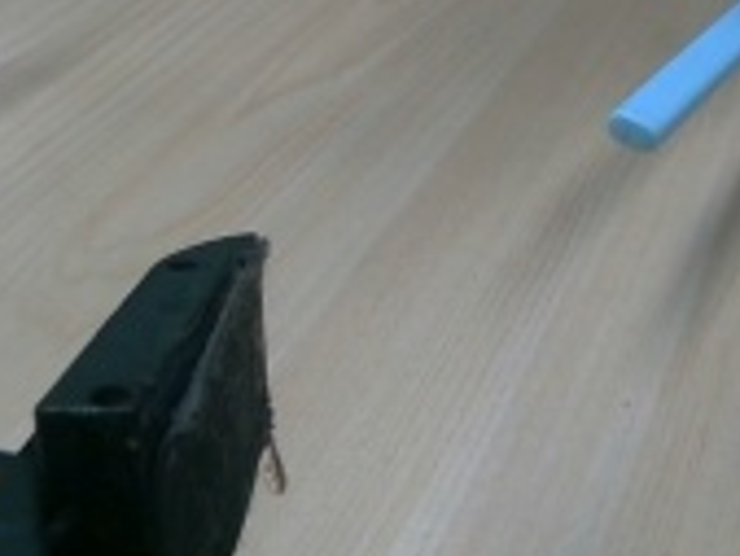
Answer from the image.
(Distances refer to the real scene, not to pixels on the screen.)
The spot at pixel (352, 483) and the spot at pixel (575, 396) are 2.0 in apart.
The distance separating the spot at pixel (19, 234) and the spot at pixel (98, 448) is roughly 8.1 in.
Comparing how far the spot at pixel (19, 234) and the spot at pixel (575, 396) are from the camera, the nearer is the spot at pixel (575, 396).
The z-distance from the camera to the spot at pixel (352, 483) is 7.3 in.
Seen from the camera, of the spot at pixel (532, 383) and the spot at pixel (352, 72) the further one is the spot at pixel (352, 72).
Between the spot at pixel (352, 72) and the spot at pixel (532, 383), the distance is 5.9 in.
